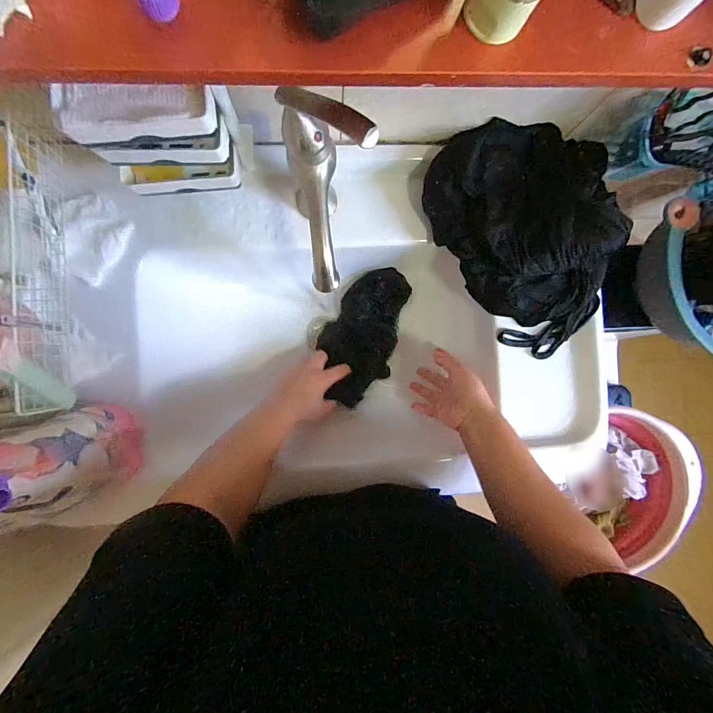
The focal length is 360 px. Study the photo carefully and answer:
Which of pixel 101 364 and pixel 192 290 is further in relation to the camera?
pixel 192 290

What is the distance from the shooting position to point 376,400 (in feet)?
1.937

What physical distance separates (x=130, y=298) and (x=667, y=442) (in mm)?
1062

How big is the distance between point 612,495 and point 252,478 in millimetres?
817

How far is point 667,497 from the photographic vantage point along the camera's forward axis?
2.646ft

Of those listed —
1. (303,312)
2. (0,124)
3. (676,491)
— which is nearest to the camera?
(0,124)

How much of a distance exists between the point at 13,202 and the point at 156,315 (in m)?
0.188

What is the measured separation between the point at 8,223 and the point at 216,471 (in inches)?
11.81

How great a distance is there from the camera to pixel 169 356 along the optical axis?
1.677 feet

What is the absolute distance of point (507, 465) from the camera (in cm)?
42.2

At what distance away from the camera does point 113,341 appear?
468 mm

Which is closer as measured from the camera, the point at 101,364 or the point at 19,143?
the point at 19,143

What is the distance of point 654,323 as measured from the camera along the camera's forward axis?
0.627m

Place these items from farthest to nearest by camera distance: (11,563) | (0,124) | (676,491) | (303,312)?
(676,491), (303,312), (11,563), (0,124)

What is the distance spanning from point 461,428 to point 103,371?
1.510ft

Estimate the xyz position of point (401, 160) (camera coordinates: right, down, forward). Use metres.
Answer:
(0.060, -0.258, 0.477)

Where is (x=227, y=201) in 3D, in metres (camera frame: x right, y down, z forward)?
(-0.172, -0.207, 0.482)

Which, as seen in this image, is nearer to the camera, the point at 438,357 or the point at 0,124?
the point at 0,124

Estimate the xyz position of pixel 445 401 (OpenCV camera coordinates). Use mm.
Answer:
(123, 62, 499)

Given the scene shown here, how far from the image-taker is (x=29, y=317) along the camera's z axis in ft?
1.128

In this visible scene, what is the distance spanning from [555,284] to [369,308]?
0.267 meters

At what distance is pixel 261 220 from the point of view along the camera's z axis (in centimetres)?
48.4

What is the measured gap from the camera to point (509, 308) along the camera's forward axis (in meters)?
0.492
